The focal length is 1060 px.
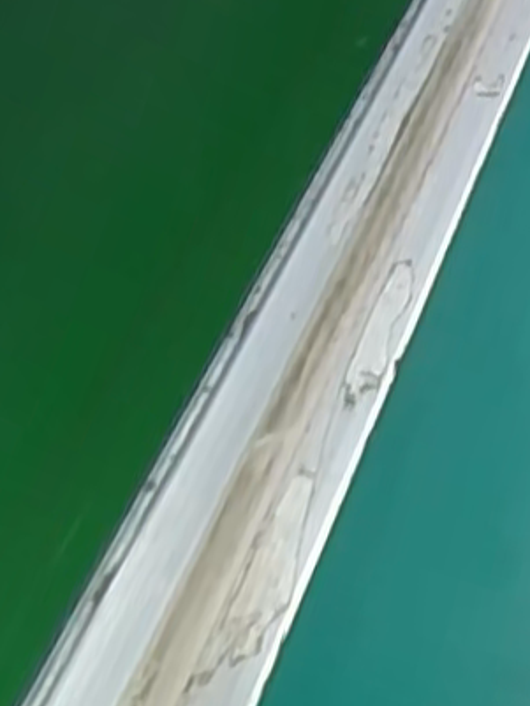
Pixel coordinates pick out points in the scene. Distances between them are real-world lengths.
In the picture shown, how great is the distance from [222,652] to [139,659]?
15 millimetres

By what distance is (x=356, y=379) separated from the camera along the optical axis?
0.235m

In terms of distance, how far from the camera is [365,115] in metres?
0.286

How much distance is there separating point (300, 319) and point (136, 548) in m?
0.061

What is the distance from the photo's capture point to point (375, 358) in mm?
238

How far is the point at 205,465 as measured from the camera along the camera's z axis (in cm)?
22.9

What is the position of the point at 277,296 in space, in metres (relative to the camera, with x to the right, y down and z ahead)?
(0.003, -0.014, 0.254)

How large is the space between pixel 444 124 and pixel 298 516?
0.379 ft

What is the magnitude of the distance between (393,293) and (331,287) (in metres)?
0.015

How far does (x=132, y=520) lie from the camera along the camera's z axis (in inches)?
9.14

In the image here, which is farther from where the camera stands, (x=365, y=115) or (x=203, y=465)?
(x=365, y=115)

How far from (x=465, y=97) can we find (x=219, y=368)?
0.103 meters

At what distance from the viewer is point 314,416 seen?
23.1cm

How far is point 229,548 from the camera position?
0.711ft

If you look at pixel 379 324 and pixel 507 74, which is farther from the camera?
pixel 507 74

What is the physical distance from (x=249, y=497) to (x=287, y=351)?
0.036 m

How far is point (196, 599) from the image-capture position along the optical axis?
0.212m

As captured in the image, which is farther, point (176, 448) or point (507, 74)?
point (507, 74)

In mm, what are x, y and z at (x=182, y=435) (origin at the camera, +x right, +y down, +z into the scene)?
(-17, 18, 240)

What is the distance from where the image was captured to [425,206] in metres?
0.260

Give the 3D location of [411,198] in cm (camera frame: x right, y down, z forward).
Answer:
(3.7, -3.9, 26.1)
